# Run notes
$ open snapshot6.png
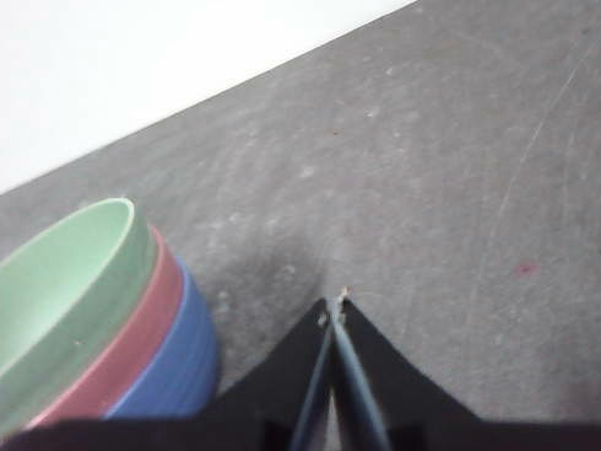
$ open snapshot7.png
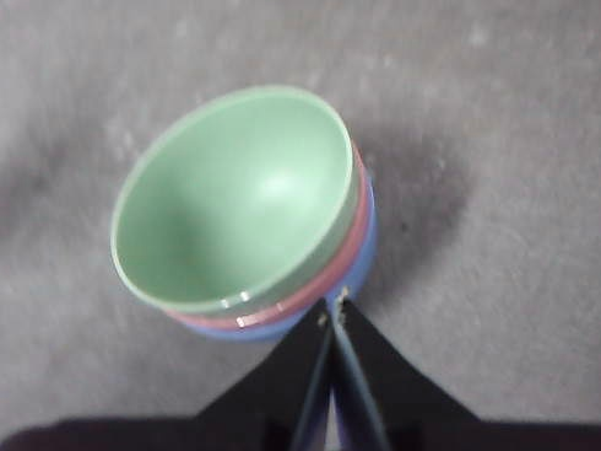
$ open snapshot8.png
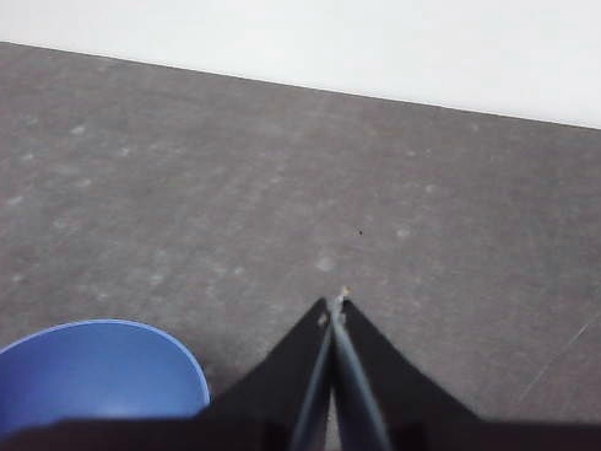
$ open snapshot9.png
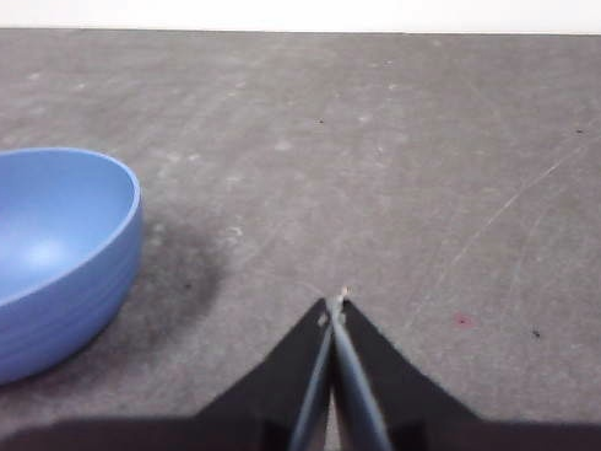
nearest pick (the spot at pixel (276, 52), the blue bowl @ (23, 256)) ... the blue bowl @ (23, 256)
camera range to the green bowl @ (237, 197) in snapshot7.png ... 389mm
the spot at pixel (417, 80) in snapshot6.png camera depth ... 517mm
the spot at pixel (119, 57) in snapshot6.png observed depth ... 824mm
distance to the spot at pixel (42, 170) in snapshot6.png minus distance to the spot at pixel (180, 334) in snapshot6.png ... 685mm
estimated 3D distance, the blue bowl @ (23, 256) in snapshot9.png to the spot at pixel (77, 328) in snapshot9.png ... 108mm
